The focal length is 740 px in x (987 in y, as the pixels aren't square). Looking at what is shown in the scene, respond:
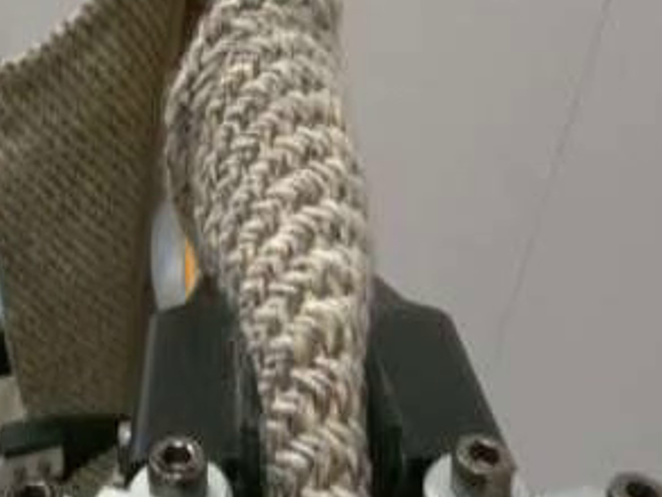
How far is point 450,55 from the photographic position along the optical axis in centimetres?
67.2

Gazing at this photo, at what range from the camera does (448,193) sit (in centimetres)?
68.7

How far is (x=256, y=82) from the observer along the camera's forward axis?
0.131m

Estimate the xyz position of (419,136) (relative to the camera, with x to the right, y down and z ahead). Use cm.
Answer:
(7.8, -7.7, 70.5)

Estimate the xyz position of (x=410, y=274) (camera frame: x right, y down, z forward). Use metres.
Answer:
(0.072, 0.019, 0.721)

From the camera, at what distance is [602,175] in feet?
1.936

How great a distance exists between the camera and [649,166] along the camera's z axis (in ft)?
1.854

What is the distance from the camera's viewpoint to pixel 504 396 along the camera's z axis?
0.658m

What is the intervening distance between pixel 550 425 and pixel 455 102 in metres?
0.221

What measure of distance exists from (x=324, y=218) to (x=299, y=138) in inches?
0.50

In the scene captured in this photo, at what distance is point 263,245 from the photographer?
11.9cm

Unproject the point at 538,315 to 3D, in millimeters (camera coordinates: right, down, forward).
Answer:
(168, 42, 635)

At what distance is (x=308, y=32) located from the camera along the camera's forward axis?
138 millimetres

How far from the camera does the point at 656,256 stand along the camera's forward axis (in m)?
0.567
